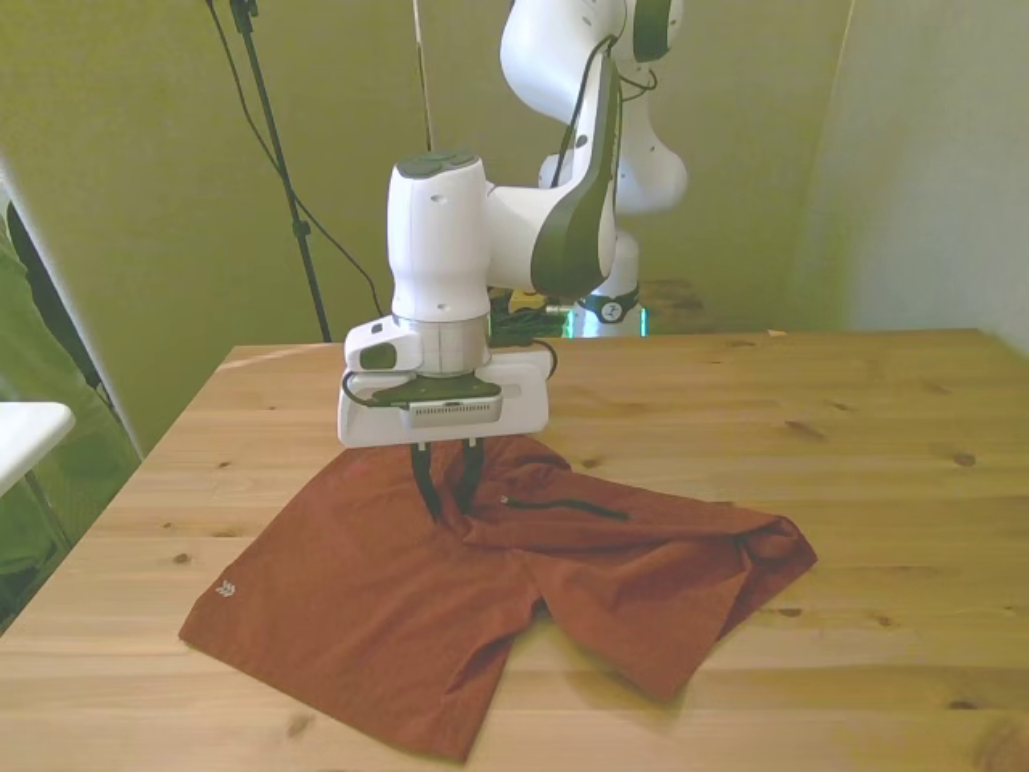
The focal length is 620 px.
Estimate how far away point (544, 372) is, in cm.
60.3
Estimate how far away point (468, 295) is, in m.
0.524
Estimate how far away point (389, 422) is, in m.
0.573
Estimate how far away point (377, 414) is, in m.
0.567
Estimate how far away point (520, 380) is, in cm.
58.5
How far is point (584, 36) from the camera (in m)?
0.616
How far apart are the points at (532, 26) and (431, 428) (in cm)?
41.1
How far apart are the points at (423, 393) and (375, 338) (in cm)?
6.9
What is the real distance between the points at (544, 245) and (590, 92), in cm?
17.4
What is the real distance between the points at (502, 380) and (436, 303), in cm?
10.5
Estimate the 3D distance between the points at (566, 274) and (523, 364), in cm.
9.3
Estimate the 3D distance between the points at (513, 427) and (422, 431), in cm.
8.8
